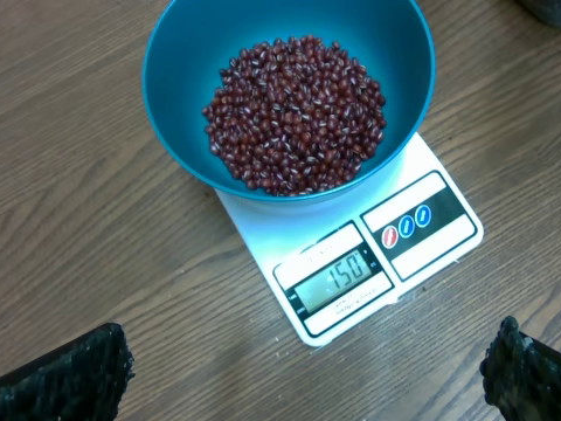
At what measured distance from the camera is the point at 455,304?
26.3 cm

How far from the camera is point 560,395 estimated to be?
66 millimetres

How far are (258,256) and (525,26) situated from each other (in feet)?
1.007

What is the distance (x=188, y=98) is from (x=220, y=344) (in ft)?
0.568

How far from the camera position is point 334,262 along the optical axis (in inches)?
10.39

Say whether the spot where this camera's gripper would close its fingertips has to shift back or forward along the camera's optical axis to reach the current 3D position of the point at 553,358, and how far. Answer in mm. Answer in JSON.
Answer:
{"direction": "back", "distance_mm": 24}

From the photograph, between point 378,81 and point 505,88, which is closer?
point 378,81

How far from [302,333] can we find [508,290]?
0.501ft

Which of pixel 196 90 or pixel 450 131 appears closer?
pixel 196 90

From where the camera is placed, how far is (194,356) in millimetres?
277

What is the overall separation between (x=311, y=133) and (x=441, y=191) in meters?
0.104

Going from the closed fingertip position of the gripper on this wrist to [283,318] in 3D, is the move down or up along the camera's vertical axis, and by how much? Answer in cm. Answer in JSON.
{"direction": "down", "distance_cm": 4.4}

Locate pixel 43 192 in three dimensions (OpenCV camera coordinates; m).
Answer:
(-0.195, -0.015, 0.330)

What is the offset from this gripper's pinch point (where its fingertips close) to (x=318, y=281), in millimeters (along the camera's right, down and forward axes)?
(19, 15, 168)

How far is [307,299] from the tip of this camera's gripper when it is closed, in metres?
0.169

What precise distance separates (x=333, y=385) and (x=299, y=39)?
0.251m

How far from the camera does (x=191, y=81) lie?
10.39 inches

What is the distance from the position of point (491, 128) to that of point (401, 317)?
0.558 feet

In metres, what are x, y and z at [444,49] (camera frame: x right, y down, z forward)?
(0.144, -0.141, 0.320)

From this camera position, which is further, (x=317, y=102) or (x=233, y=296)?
(x=233, y=296)

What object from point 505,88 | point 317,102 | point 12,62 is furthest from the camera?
point 12,62

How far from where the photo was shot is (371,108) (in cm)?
26.2

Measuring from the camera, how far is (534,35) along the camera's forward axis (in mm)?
313

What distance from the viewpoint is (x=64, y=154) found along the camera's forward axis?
338mm

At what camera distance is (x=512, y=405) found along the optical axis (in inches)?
3.24

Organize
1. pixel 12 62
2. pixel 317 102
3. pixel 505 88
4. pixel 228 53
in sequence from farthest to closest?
pixel 12 62
pixel 505 88
pixel 228 53
pixel 317 102

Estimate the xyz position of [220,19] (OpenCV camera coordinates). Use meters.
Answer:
(-0.041, -0.131, 0.263)
